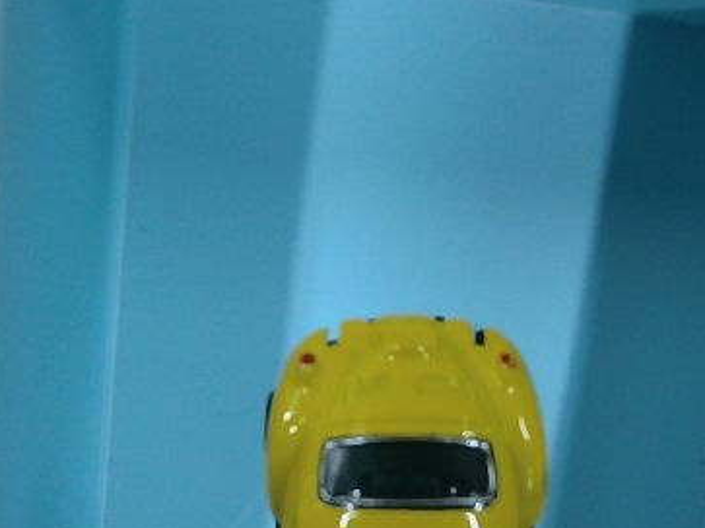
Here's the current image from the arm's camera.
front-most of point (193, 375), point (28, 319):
point (28, 319)
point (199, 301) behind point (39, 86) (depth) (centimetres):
6.2
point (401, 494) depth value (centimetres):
14.0
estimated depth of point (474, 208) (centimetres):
28.3
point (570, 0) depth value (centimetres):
26.6
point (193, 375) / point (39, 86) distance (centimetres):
10.8
